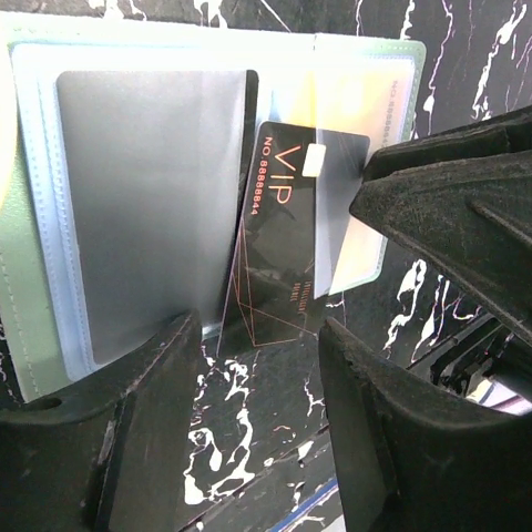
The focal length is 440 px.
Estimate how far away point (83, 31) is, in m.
0.100
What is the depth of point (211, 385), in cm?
18.0
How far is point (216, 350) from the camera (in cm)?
17.2
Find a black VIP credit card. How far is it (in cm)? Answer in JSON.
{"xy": [274, 309], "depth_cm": 17.0}
